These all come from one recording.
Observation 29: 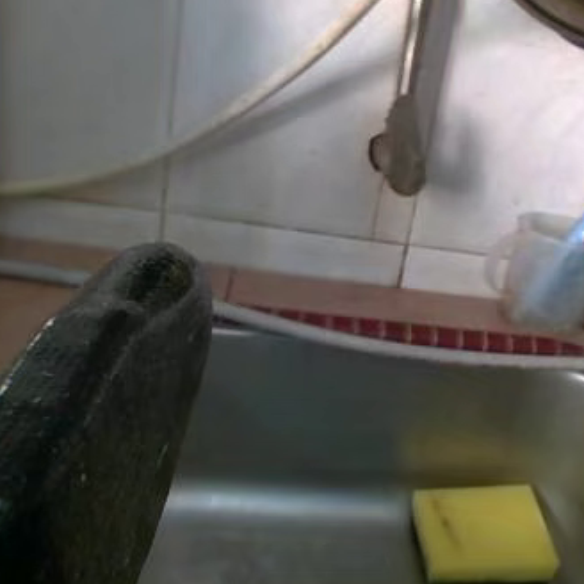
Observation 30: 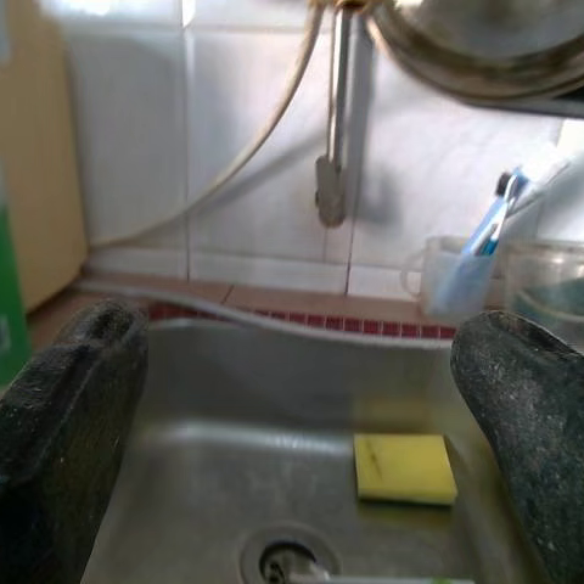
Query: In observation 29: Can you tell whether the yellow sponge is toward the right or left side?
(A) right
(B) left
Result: (A) right
